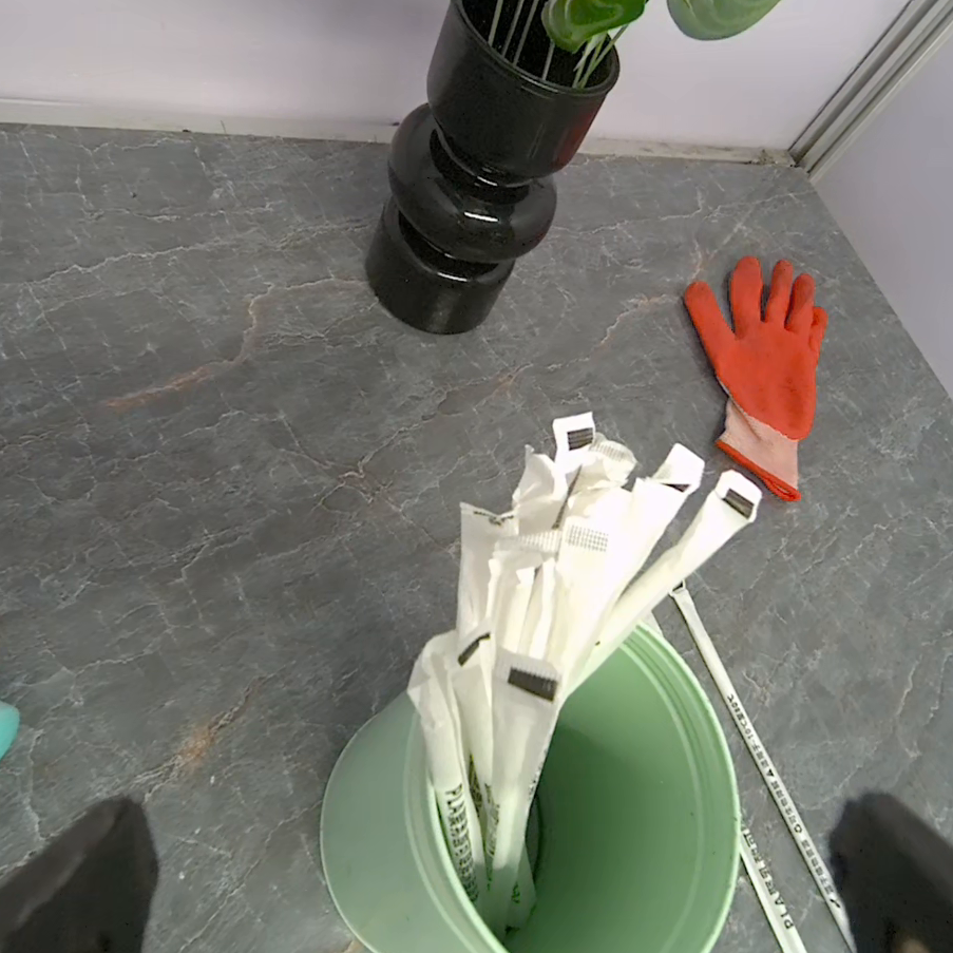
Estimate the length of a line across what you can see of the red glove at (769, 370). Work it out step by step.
Real size ≈ 20.5 cm
Endpoints: (744, 259), (799, 496)
Size in pixels = √((799 − 744)² + (496 − 259)²) = 243 px
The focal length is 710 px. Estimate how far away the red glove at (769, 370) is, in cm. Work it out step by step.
Depth = focal length × real size / size in pixels = 710 × 20.5 / 243 = 59.9 cm
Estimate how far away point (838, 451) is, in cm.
57.0
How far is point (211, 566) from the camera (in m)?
0.35
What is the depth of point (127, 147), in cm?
45.2
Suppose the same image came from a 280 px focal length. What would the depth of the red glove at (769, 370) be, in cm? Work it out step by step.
Depth = focal length × real size / size in pixels = 280 × 20.5 / 243 = 23.6 cm
